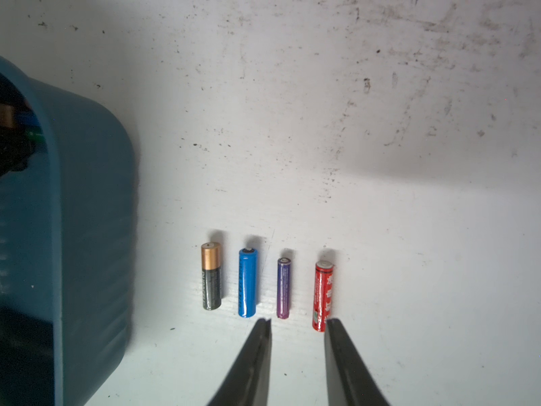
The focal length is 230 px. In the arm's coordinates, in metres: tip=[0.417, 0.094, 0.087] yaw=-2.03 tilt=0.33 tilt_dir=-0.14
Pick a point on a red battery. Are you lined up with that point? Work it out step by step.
Red battery: at (324, 268)
Going straight down, the gripper lands at: (304, 257)
Offset right in the picture ≈ 0.015 m
Offset up in the picture ≈ -0.004 m
Picture right, in the arm's axes = (cos(yaw), sin(yaw)) = (cos(-2.03), sin(-2.03)) = (-0.443, -0.896)
Picture up, in the arm's axes = (-sin(yaw), cos(yaw)) = (0.896, -0.443)
Move = offset right * picture right + offset up * picture up = 0.015 * (-0.443, -0.896) + (-0.004) * (0.896, -0.443) = (-0.010, -0.012) m
Target = tip + move = (0.417, 0.094) + (-0.010, -0.012) = (0.407, 0.082) m
Distance to move = sqrt((-0.010)^2 + (-0.012)^2) = 0.016 m
Lined up (within 0.02 m)? 0.016 < 0.02, so yes
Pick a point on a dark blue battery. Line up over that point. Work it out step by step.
Dark blue battery: at (248, 275)
Going straight down, the gripper lands at: (304, 257)
Offset right in the picture ≈ -0.041 m
Offset up in the picture ≈ -0.011 m
Picture right, in the arm's axes = (cos(yaw), sin(yaw)) = (cos(-2.03), sin(-2.03)) = (-0.443, -0.896)
Picture up, in the arm's axes = (-sin(yaw), cos(yaw)) = (0.896, -0.443)
Move = offset right * picture right + offset up * picture up = -0.041 * (-0.443, -0.896) + (-0.011) * (0.896, -0.443) = (0.008, 0.042) m
Target = tip + move = (0.417, 0.094) + (0.008, 0.042) = (0.425, 0.136) m
Distance to move = sqrt(0.008^2 + 0.042^2) = 0.043 m
Lined up before the move (within 0.02 m)? 0.043 >= 0.02, so no
